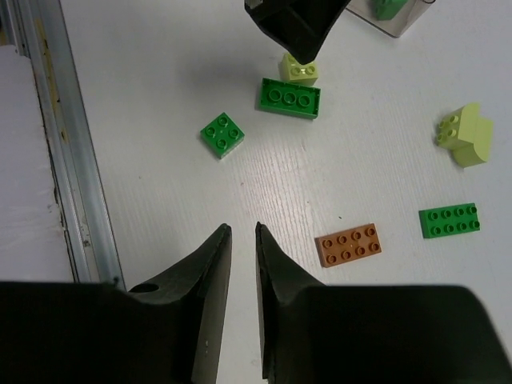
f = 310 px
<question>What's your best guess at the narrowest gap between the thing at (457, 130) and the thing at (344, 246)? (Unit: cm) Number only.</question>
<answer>12.2</answer>
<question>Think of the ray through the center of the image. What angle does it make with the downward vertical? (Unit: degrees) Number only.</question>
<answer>10</answer>
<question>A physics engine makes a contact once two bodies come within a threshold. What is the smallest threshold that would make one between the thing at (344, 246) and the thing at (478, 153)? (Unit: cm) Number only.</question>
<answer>12.7</answer>
